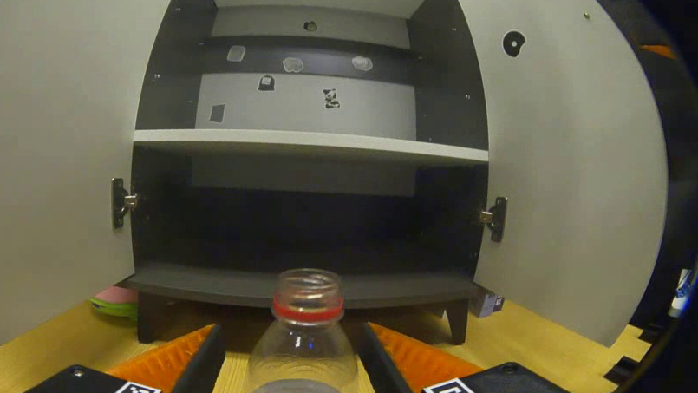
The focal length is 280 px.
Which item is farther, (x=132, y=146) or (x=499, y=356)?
(x=499, y=356)

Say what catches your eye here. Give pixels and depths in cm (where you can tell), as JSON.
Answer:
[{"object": "white shelf", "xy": [309, 143], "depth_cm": 28.8}, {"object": "wooden worktop", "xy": [525, 334]}, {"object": "bottle", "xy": [303, 377]}]

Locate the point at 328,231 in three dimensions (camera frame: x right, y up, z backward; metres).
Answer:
(-0.041, -0.080, -0.557)

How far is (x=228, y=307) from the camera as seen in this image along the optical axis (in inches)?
16.50

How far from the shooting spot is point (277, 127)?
54.4 cm

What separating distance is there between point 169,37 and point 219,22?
0.919 feet

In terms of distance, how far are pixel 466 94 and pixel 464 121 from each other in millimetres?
50

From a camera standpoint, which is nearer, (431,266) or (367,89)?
(431,266)

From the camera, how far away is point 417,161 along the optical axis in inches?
16.36

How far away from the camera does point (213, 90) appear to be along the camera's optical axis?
0.504 metres

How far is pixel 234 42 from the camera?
1.649 feet

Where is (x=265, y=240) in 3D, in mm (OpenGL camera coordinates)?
(-156, -96, -502)

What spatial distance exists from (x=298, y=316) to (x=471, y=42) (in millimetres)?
464

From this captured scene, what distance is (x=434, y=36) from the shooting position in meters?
0.470

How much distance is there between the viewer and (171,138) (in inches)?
10.01

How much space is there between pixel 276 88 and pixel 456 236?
0.478 metres

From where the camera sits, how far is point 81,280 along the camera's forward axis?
15.3 centimetres
